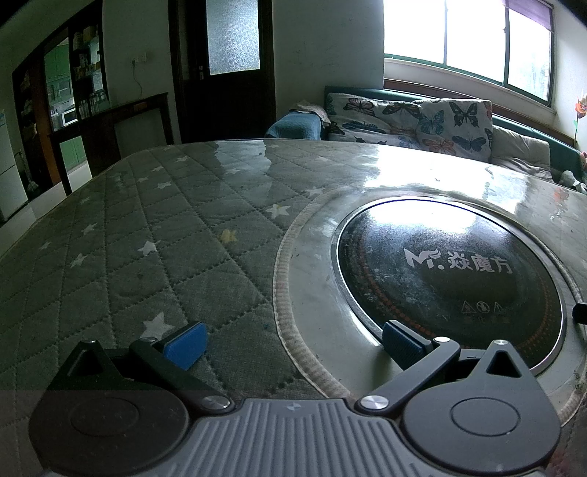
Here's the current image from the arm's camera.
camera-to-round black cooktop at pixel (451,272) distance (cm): 20
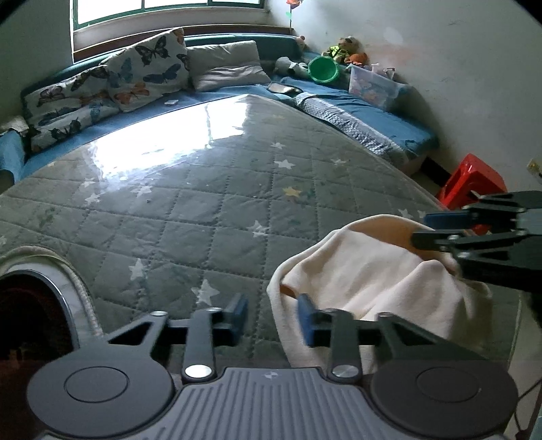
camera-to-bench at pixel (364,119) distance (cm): 133
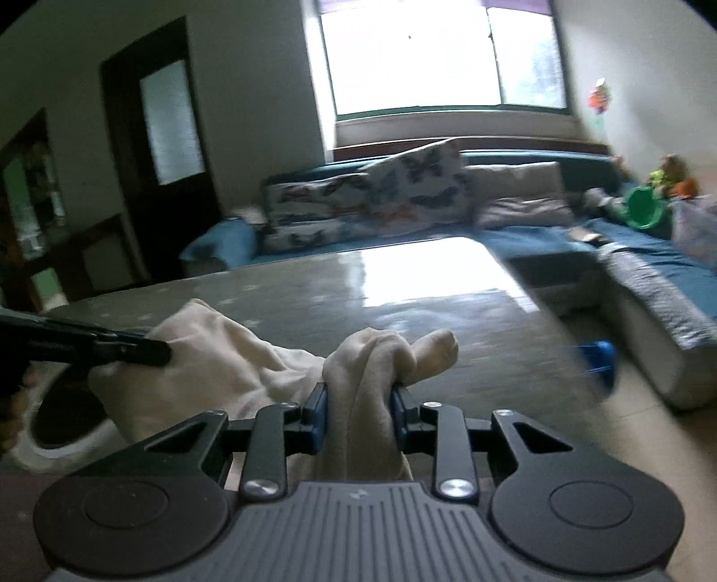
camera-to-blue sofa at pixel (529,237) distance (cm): 138
